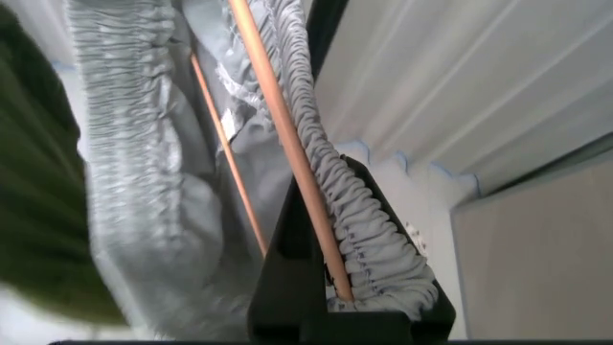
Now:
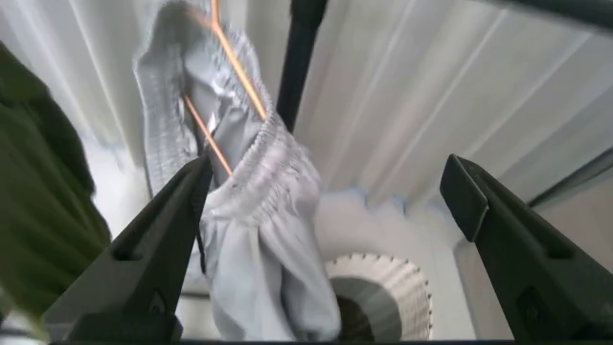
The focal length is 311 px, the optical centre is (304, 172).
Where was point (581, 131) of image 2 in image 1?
[608, 103]
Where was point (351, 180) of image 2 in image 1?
[356, 134]
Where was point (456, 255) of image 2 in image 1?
[452, 217]
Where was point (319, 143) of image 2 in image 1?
[327, 92]
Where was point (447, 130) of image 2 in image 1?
[466, 90]
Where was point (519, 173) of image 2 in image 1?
[531, 141]
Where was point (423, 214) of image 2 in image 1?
[425, 174]
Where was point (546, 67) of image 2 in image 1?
[590, 27]
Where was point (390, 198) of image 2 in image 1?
[393, 156]
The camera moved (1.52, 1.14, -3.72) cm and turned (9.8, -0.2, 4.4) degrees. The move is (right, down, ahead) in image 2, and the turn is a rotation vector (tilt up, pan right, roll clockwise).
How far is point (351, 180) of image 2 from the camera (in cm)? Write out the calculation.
Same point in image 1: (356, 134)
Lens distortion: small
Corrected for the turn = (356, 134) rotated by (-9.8, 0.2, -4.4) degrees = (356, 183)
Shift in x = 356 − 351 = 5 px, too small to triangulate
Estimated depth ≈ 140.3 cm
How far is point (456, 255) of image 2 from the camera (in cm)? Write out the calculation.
Same point in image 1: (452, 217)
Lens distortion: small
Corrected for the turn = (452, 217) rotated by (-9.8, 0.2, -4.4) degrees = (464, 261)
Shift in x = 464 − 456 = 8 px, too small to triangulate
Estimated depth ≈ 142.6 cm
